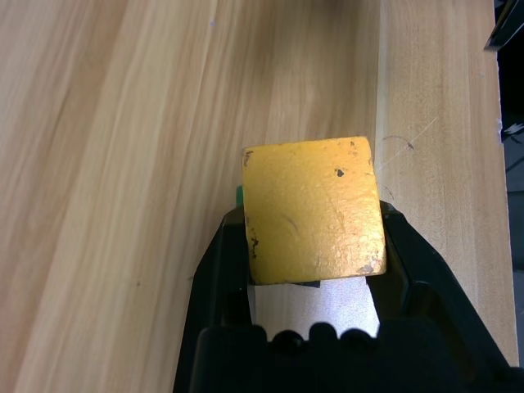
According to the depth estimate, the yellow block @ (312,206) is 0.094 metres from the camera.
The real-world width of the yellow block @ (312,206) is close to 0.039 metres.
